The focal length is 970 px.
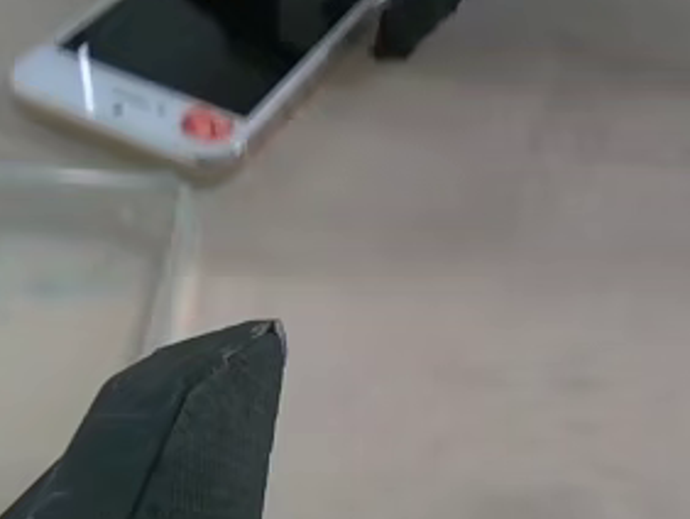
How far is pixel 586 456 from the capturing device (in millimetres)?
153

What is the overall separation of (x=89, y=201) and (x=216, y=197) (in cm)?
2.4

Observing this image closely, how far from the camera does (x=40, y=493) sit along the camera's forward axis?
0.07m

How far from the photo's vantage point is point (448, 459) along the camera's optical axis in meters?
0.15

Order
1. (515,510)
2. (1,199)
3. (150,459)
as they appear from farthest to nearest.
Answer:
(1,199)
(515,510)
(150,459)

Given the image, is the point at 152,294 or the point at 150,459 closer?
the point at 150,459

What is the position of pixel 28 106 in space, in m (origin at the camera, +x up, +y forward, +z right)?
(0.031, 0.209, -0.064)

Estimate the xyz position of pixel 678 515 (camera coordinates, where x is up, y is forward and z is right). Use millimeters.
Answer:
(-40, 145, 52)

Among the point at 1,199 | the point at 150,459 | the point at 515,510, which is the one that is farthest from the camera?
the point at 1,199

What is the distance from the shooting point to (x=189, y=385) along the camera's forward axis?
0.260 ft

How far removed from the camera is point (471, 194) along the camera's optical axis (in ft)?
0.65

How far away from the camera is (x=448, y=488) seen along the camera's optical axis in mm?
149

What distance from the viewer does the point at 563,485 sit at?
0.15m

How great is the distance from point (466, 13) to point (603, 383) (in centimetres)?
11.4

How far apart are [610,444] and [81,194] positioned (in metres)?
0.11

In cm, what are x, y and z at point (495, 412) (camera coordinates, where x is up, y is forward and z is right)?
(-2.6, 16.0, 2.5)

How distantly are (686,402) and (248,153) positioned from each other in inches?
3.92

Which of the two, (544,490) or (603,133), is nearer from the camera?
(544,490)

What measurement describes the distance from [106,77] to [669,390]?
0.13 meters

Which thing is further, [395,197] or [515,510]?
[395,197]

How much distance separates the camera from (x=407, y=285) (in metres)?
0.18

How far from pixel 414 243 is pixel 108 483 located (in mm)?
124

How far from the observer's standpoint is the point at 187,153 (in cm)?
19.8
